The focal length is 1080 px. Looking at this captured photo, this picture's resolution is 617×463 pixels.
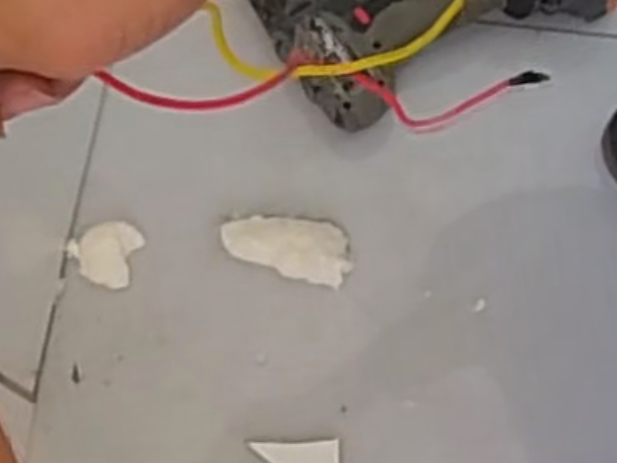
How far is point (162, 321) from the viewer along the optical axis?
733mm

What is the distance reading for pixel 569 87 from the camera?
0.808 m

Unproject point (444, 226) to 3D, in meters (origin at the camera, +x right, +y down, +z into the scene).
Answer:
(0.097, -0.003, 0.763)

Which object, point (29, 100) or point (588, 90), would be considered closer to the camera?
point (29, 100)

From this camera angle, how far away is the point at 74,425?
70.2cm

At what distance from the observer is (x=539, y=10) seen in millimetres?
782

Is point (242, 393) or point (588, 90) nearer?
point (242, 393)

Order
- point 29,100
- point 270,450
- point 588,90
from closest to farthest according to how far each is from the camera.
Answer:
point 29,100 → point 270,450 → point 588,90

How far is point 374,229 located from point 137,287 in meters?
0.169

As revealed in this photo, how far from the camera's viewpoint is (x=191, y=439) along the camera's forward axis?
27.56 inches

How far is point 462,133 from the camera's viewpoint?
31.67 inches

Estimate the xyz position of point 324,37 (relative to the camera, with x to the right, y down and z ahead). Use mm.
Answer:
(11, -132, 740)

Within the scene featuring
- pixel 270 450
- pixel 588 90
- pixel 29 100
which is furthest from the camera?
pixel 588 90

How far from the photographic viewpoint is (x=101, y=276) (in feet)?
2.429

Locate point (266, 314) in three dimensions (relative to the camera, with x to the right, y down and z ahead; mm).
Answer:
(-28, 57, 732)

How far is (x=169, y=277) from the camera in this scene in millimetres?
743

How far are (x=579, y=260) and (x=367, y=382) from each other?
0.561ft

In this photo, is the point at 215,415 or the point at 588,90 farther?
the point at 588,90

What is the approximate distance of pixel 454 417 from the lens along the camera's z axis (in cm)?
70.2

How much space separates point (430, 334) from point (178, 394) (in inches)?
6.76

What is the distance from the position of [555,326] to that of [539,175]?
0.123m

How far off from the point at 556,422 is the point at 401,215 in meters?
0.182

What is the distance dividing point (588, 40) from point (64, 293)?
0.421m
